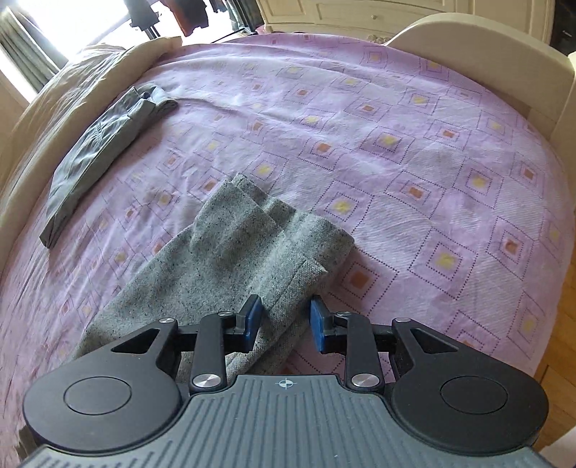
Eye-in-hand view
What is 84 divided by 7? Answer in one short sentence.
84 divided by 7 is 12.
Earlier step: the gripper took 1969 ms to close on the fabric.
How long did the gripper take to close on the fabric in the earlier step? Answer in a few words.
1969 ms
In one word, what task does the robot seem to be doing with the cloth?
Folding
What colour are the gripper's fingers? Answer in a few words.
Black
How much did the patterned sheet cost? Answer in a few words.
Can't tell from the photo
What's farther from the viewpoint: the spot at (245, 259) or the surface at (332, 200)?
the surface at (332, 200)
